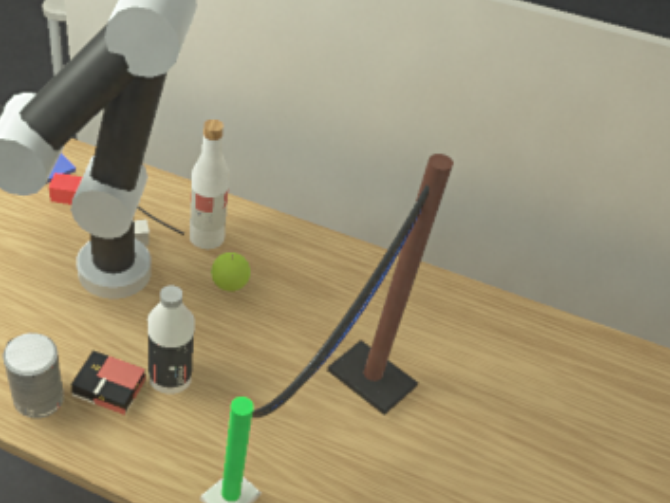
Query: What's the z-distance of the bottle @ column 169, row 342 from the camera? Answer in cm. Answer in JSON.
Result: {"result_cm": 115}
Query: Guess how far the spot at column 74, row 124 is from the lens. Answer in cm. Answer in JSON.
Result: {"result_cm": 108}
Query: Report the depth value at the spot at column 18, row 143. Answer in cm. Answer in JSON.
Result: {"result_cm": 105}
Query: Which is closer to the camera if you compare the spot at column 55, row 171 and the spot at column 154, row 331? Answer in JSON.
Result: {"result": "spot at column 154, row 331"}
